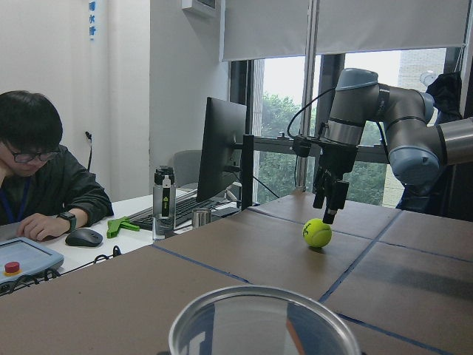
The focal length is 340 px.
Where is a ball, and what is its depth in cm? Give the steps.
Pixel: (315, 232)
Edges: (302, 232), (331, 232)
Size in pixels = 331 − 302 = 29 px
True size ≈ 6.5 cm
Distance from the camera = focal length × true size / size in pixels = 340 × 6.5 / 29 = 76.2 cm
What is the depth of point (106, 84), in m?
2.465
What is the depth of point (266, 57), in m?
2.701
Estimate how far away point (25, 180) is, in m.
1.152
